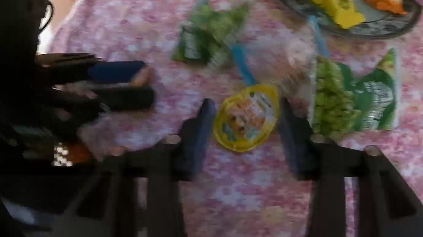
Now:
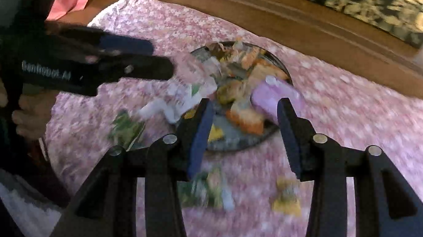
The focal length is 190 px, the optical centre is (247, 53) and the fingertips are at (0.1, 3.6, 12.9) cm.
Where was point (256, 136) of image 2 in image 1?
[402, 19]
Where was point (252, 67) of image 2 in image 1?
out of view
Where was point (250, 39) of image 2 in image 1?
out of view
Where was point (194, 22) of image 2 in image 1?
out of view
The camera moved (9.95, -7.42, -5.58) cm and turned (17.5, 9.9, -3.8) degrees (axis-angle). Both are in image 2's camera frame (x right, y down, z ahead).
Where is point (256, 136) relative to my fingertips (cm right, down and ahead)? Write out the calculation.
Match in image 1: (402, 19)
Lens distortion: too large to triangulate
Estimated depth ≈ 19.9 cm
Right of the camera ≈ 1.0 cm
Down from the camera ≈ 9.4 cm
From the fingertips = (right, down, depth) - fingertips = (1.0, 9.4, 19.9) - (0.1, 3.6, 12.9) = (0.9, 5.8, 7.0) cm
If I closed now, would that point be between the fingertips? no
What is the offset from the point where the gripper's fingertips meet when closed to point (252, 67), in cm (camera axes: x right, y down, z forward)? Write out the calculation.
Match in image 1: out of view, so can't triangulate
Estimated depth ≈ 25.9 cm
Right of the camera = (x - centre x) × depth / focal length = (252 - 247) × 25.9 / 190 = 0.7 cm
Down from the camera = (y - centre y) × depth / focal length = (67 - 53) × 25.9 / 190 = 1.9 cm
From the fingertips = (right, down, depth) - fingertips = (0.7, 1.9, 25.9) - (0.1, 3.6, 12.9) = (0.6, -1.7, 13.0) cm
If I closed now, would that point be between the fingertips? no
